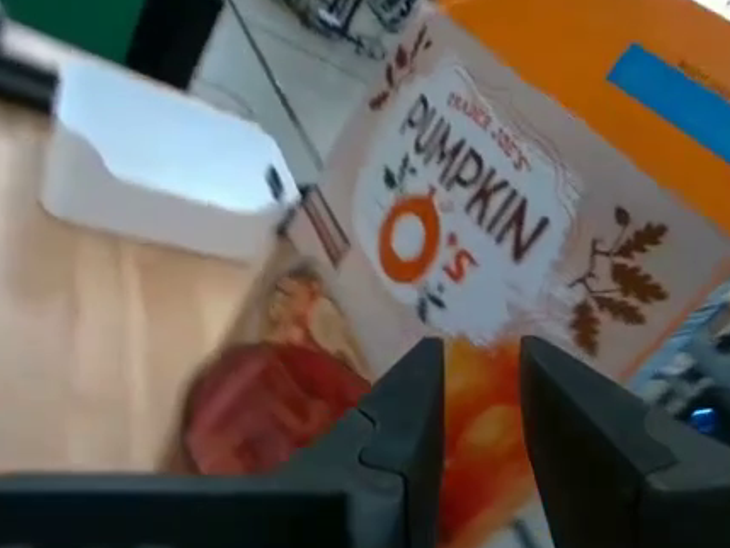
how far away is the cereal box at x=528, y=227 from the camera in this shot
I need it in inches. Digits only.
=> 7.5
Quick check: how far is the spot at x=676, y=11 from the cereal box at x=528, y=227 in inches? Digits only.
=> 3.2
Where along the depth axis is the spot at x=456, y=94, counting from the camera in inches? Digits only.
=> 8.8
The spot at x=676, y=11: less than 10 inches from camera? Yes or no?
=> yes
